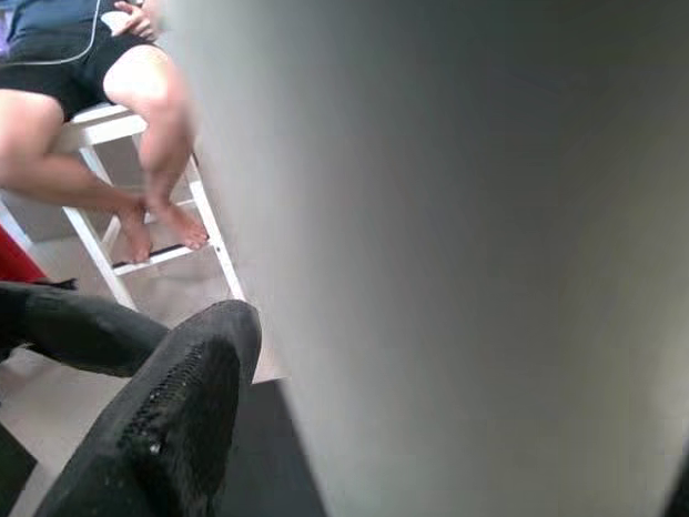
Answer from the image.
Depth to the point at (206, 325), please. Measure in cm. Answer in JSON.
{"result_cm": 7.8}
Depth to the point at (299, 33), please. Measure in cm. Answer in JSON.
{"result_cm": 4.3}
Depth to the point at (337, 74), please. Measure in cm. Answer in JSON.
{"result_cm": 4.3}
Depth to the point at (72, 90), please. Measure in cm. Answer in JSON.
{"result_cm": 93.6}
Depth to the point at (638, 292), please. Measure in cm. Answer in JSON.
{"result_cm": 4.4}
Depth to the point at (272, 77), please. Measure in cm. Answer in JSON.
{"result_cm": 6.5}
